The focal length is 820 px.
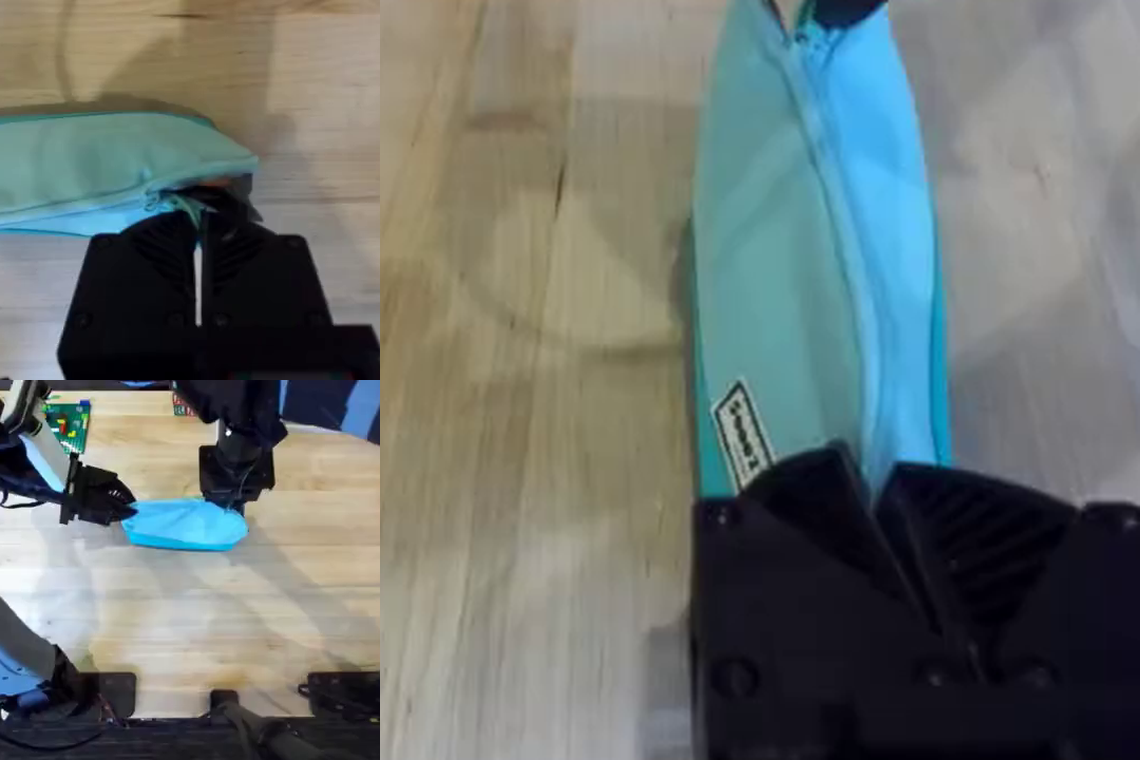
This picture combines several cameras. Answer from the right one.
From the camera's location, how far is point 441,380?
11.40 inches

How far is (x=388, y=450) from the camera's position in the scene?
273 mm

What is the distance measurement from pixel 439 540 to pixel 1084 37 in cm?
39.2

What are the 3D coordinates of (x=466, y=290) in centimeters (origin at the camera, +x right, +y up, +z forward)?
(-11.4, 3.5, 31.0)

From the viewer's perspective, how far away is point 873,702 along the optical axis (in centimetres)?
9.5

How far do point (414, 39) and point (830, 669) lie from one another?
38.0 cm

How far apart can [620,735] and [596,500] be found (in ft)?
0.248

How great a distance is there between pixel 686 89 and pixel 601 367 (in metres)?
0.156

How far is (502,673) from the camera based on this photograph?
242 mm

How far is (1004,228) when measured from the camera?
0.361 m

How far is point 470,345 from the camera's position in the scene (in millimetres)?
299

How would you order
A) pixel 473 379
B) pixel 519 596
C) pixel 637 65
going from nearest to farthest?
pixel 519 596, pixel 473 379, pixel 637 65

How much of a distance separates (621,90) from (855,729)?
34.1 centimetres

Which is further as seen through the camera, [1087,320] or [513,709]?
[1087,320]

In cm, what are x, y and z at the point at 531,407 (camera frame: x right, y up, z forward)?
(-8.2, -1.0, 28.8)

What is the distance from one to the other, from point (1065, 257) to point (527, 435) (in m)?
0.231

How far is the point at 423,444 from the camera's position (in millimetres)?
276

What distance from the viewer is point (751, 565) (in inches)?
4.99

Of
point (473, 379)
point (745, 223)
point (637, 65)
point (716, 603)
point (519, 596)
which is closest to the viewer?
point (716, 603)

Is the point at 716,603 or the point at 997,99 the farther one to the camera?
the point at 997,99

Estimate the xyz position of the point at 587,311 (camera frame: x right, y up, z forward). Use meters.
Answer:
(-0.067, 0.027, 0.313)

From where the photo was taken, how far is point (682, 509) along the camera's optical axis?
276 millimetres

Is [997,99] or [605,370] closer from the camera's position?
[605,370]
